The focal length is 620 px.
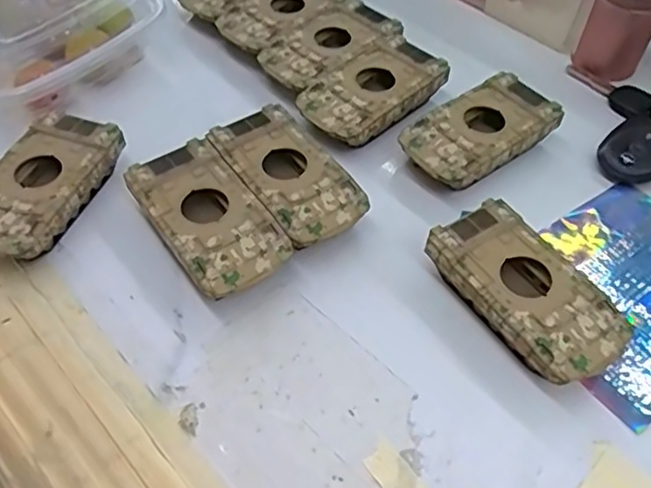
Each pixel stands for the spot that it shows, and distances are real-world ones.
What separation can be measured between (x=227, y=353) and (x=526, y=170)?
0.212m

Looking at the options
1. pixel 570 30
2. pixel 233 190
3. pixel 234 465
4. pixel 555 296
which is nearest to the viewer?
pixel 234 465

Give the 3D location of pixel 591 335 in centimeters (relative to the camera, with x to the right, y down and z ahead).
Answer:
(12.0, 4.1, 28.1)

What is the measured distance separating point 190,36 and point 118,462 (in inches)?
11.75

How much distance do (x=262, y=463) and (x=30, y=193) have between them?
0.185m

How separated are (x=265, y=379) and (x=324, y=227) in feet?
0.270

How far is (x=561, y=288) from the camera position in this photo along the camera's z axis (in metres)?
0.294

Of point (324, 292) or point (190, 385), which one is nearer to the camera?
point (190, 385)

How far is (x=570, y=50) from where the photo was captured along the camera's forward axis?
450 mm

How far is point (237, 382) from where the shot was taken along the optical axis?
0.285m

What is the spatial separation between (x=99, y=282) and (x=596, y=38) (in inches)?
14.11

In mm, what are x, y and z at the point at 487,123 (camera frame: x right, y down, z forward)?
(101, -75, 387)

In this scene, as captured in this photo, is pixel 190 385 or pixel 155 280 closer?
pixel 190 385

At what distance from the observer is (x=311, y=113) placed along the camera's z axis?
375mm

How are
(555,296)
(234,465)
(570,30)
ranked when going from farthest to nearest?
1. (570,30)
2. (555,296)
3. (234,465)

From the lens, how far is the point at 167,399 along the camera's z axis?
281 mm

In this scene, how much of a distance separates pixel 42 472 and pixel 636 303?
0.288 meters

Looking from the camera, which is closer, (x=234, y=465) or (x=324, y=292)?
(x=234, y=465)

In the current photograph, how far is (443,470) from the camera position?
26.2 centimetres

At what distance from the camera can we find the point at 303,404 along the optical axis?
0.279m

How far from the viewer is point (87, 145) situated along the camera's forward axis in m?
0.344

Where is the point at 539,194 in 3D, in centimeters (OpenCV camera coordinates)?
(12.6, -2.9, 36.6)

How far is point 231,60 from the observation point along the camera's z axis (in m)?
0.459
